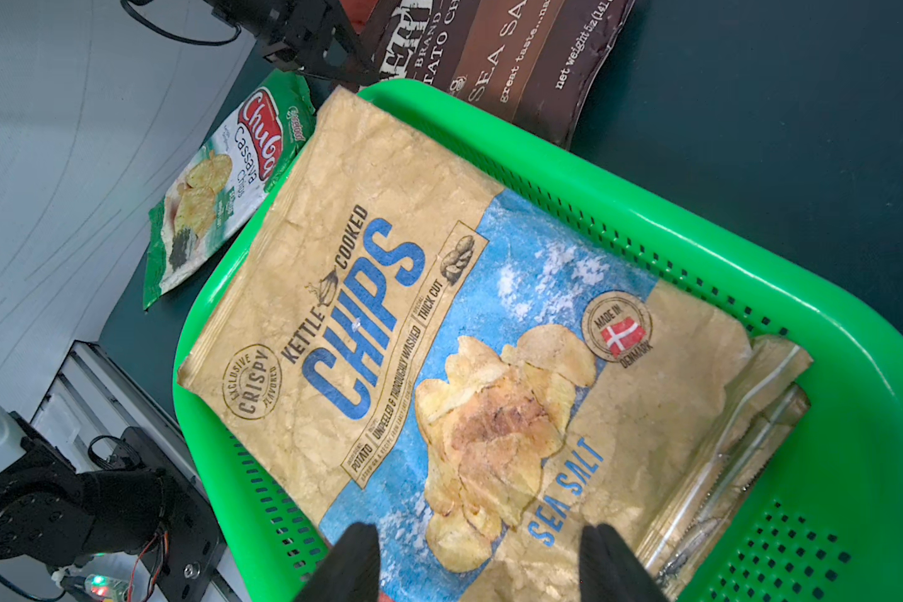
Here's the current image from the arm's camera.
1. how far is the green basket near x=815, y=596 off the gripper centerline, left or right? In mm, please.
right 121 millimetres
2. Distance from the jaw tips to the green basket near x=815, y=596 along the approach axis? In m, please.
around 0.029 metres
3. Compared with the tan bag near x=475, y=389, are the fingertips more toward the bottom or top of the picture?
bottom
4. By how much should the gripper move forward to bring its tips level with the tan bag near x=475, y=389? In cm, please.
around 11.9 centimetres
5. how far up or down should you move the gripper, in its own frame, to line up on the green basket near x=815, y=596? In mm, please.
down 64 millimetres
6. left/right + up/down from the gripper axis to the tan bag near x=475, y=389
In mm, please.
right 2 millimetres, then down 47 millimetres
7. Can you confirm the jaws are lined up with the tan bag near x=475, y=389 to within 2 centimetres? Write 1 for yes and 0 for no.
0
